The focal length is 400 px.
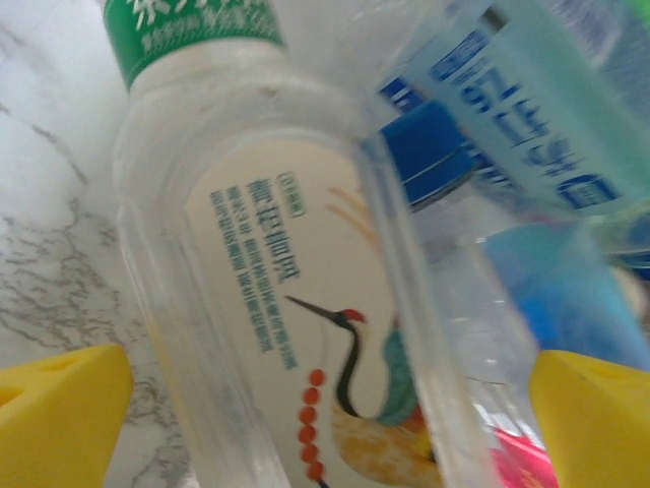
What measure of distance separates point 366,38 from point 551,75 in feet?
0.220

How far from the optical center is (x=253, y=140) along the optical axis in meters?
0.071

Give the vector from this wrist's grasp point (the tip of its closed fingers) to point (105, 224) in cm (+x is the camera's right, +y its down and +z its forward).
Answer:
(-6.3, -3.5, 1.7)

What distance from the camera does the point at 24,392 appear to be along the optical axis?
6.9cm

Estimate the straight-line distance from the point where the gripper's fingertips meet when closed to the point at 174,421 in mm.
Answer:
54

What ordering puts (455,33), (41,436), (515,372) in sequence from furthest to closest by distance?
1. (515,372)
2. (455,33)
3. (41,436)

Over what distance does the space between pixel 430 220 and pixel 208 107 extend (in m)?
0.101

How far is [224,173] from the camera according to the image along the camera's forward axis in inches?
2.76

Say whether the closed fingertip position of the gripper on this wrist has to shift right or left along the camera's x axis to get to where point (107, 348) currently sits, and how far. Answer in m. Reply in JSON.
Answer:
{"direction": "left", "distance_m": 0.049}

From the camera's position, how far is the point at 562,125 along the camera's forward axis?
0.376ft

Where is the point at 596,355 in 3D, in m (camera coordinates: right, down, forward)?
(0.091, 0.037, 0.131)

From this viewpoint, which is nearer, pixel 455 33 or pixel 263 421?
pixel 263 421

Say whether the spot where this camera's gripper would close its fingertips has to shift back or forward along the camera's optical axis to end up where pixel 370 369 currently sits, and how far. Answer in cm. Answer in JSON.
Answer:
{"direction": "back", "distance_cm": 2.4}

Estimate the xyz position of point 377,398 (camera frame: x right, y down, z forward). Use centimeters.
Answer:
(1.0, 2.8, 7.2)

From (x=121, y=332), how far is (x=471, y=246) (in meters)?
0.126

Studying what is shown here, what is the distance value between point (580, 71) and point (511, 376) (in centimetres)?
11.2

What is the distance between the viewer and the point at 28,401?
66mm

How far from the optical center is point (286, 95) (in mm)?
74

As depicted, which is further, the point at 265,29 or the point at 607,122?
the point at 607,122

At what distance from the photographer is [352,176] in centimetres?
7.4

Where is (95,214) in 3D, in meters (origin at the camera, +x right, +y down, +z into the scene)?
(-0.064, -0.008, 0.111)

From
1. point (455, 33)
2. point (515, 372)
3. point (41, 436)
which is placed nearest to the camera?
point (41, 436)

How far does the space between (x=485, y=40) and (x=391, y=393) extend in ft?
0.304

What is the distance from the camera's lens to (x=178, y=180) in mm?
71

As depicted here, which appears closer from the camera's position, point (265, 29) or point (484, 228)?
point (265, 29)

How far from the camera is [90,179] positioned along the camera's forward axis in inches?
4.37

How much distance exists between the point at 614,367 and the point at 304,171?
75 millimetres
